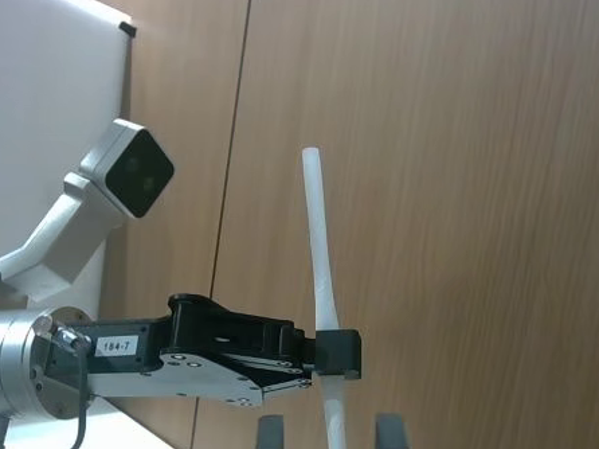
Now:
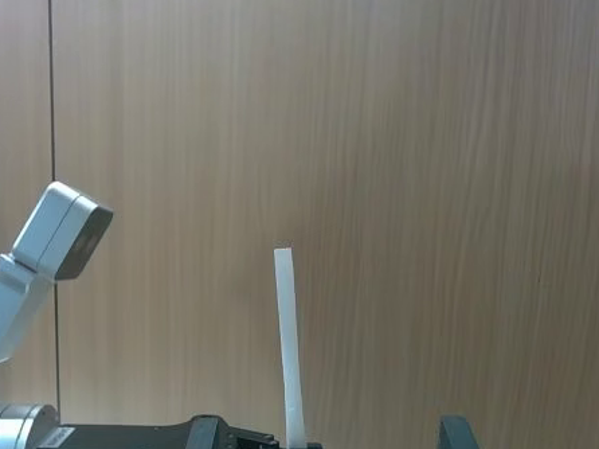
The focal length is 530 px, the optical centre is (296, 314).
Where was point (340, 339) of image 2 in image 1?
[497, 404]
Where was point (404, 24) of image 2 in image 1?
out of view
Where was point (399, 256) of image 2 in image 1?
[576, 325]
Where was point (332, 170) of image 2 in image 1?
[507, 229]
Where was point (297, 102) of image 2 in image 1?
[476, 159]
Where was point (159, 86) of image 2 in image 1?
[334, 137]
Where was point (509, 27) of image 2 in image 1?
out of view
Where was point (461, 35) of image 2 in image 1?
out of view
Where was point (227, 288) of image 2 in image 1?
[380, 336]
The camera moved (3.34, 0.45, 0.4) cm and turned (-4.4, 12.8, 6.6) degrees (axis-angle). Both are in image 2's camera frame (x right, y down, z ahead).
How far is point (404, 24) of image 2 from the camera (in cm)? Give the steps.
In image 1: out of view, so can't triangulate
Depth ~ 39.9 cm
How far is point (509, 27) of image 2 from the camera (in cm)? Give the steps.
In image 1: out of view, so can't triangulate
Depth ~ 36.0 cm
